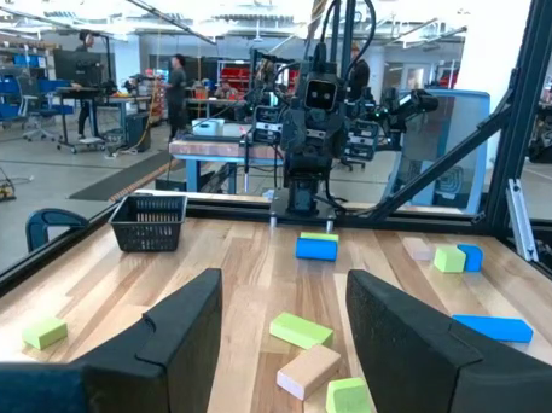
To push the small blue block at (504, 330) toward the gripper, which side of it should your hand go on, left or right, as seen from the camera? Right
If this camera image were flipped horizontally once, which side of the green block at (295, 330) would the small blue block at (504, 330) be on: right or left? Left
